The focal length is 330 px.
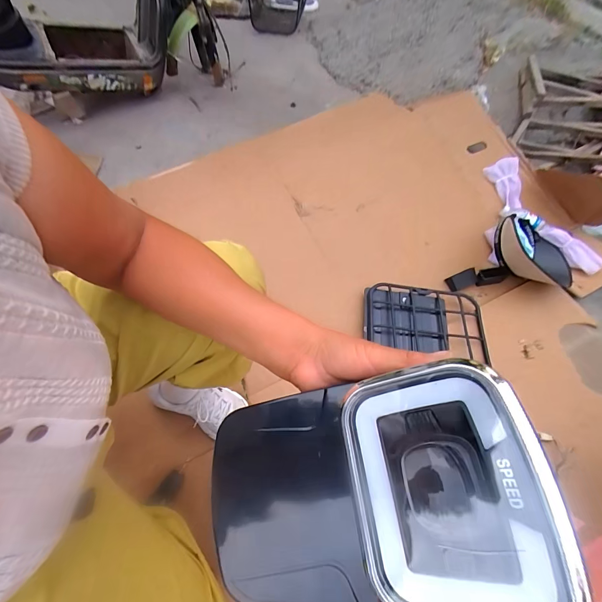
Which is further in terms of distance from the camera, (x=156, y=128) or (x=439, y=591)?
(x=156, y=128)

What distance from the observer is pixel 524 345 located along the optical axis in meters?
0.905

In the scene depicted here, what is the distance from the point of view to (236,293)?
1.043 feet

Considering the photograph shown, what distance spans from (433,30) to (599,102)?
0.784 metres

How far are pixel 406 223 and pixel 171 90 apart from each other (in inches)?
43.21

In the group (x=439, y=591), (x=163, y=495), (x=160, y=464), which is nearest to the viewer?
(x=439, y=591)

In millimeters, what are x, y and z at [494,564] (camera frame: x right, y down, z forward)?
(102, 141, 176)

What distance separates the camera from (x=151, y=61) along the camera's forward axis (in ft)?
3.860

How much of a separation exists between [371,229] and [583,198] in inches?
27.43

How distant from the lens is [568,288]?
95.8 cm

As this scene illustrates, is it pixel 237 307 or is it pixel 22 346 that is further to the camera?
pixel 237 307

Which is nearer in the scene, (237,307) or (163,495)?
(237,307)

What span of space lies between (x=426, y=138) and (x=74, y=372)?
4.272 ft

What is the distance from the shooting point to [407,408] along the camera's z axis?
0.220m

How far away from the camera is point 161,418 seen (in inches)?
27.91

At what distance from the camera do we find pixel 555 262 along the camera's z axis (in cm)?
102.4

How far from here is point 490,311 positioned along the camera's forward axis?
0.942 metres

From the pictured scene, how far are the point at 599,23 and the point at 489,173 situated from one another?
1.120 metres

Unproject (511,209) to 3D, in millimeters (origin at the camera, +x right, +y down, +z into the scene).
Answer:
(648, -279, 1078)

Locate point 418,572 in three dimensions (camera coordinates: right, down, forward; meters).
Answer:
(0.068, 0.159, 0.189)

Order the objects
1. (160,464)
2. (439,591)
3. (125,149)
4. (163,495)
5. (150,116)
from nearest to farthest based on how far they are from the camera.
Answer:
(439,591)
(163,495)
(160,464)
(125,149)
(150,116)

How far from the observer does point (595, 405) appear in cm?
84.0

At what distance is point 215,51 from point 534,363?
150.3 centimetres
